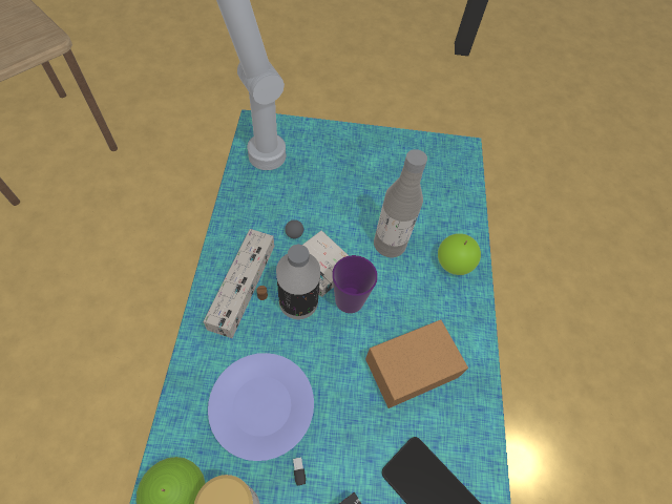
Are the camera and the plug at (299,471) separated by more than 30 centimetres? (Y/N) Y
For this image, determine the depth of point (545,485). Reply in plain English. The distance from the camera to point (545,485) is 129.7 centimetres.
Distance of point (431,326) from the lens? Reply in plain English. From the viewpoint of this photo, point (431,326) is 72.7 centimetres away.
Need depth of the ball at (294,229) from the camera. Reply in plain English. The ball at (294,229) appears at a camera distance of 82.9 centimetres.
What is the depth value of the box at (415,363)? Reply in plain English. The range from the camera to the box at (415,363) is 69.5 centimetres.
Camera-to-plate at (260,406) range? Reply in plain English. The depth of the plate at (260,406) is 69.9 centimetres.
Tell me which of point (382,488) and point (628,288) is more distant from the lens. Reply in plain English. Of the pair point (382,488) and point (628,288), the one farther out is point (628,288).
what is distance of point (245,375) to the camera
Reply in plain English. Point (245,375) sits 71.6 centimetres from the camera.
